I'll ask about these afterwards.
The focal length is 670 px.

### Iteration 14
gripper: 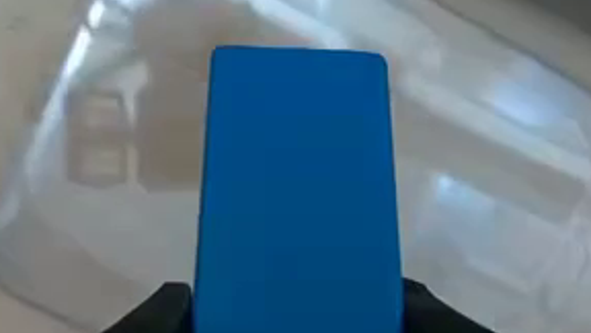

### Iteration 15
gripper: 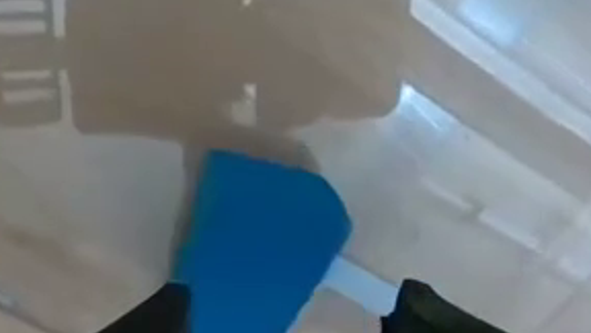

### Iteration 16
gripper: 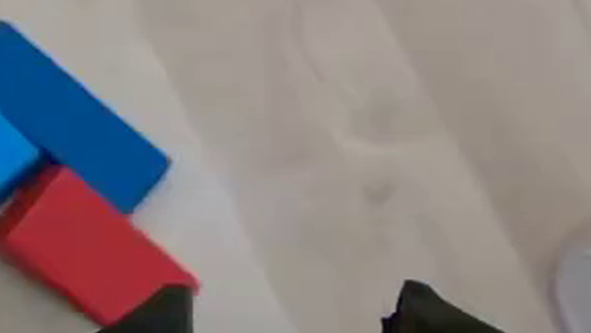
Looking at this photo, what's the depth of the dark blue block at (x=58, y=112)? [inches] 8.0
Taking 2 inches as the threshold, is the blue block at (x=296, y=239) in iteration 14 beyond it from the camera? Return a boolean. true
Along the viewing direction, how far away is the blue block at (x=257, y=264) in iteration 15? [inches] 6.0
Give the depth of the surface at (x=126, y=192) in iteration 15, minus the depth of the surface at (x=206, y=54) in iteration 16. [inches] -3.3
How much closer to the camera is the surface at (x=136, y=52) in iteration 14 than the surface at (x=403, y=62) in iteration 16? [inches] 2.7
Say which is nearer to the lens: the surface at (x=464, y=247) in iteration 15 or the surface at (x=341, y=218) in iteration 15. surface at (x=341, y=218) in iteration 15
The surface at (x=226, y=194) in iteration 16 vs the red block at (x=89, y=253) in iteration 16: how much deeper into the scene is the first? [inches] 1.5
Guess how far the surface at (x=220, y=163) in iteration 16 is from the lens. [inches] 9.1
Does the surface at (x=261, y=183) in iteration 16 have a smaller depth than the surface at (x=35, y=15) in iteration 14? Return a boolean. false
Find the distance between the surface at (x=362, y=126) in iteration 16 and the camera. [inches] 10.1
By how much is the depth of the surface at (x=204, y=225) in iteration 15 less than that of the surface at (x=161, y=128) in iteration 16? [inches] 3.2
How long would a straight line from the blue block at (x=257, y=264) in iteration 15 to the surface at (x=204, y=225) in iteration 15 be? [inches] 0.6
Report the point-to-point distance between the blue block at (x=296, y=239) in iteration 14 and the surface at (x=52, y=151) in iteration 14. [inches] 5.3
